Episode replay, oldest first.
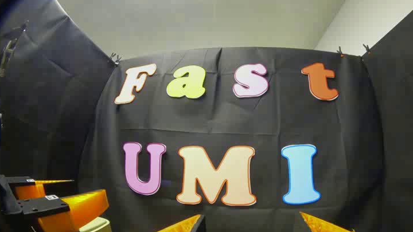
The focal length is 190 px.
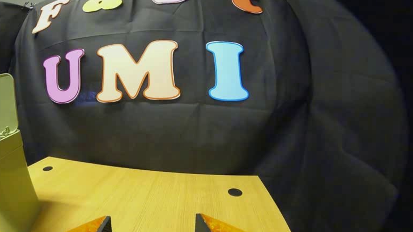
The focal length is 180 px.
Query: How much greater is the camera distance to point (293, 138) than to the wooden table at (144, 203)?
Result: 31.6cm.
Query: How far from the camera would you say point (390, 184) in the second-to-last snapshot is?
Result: 47.6cm.
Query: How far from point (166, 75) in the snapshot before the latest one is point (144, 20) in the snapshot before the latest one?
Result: 168.3cm.
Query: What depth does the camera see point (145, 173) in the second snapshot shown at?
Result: 66.8cm.
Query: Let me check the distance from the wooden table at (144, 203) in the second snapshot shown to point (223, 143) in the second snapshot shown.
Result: 41.8cm.
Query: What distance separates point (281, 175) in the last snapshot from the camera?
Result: 77.8cm.
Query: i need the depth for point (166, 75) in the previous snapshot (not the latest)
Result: 117.8cm.
